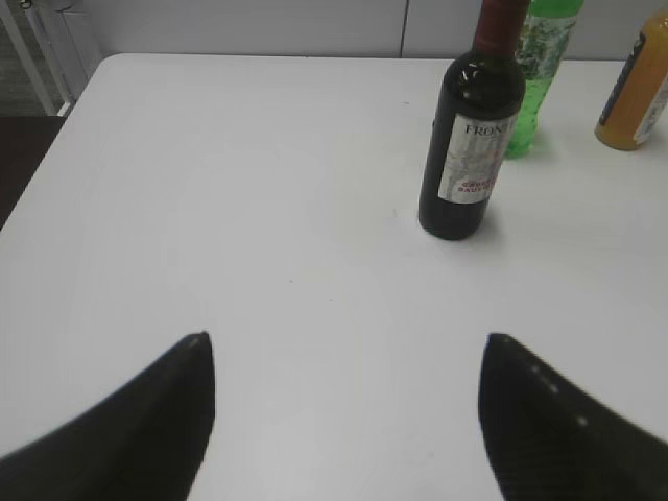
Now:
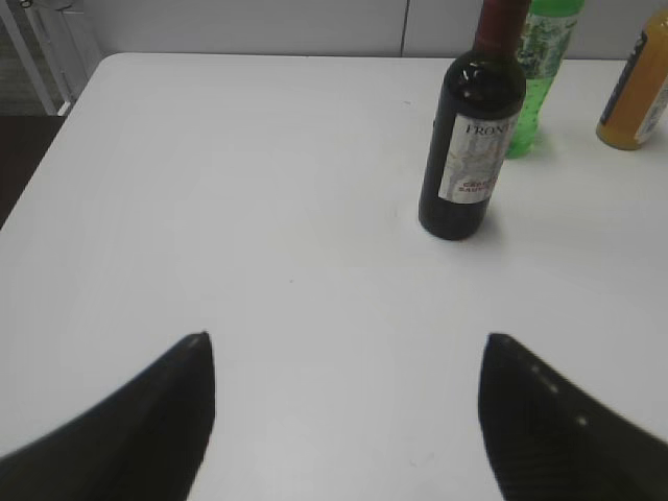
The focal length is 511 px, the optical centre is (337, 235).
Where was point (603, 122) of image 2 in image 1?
[602, 123]
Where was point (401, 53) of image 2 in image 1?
[400, 54]
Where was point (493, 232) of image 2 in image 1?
[492, 232]
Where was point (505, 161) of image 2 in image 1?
[504, 161]
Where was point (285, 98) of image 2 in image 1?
[285, 99]
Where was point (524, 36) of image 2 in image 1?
[523, 36]
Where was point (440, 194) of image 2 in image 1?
[440, 194]
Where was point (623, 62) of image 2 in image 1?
[622, 62]
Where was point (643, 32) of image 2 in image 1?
[641, 33]
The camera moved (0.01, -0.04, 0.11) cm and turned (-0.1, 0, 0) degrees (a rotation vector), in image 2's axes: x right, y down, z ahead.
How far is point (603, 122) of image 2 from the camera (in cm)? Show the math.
In image 1: (602, 123)
Lens distortion: small
Without the rotation = (602, 123) rotated by (0.1, 0, 0) degrees = (602, 122)
Shift in x = 602 − 603 = -1 px, too small to triangulate
Depth ≈ 55.2 cm
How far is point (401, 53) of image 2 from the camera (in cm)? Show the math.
In image 1: (400, 54)
Lens distortion: small
Without the rotation = (400, 54) rotated by (0.1, 0, 0) degrees = (400, 53)
Shift in x = 400 − 401 = -1 px, too small to triangulate
Depth ≈ 67.5 cm
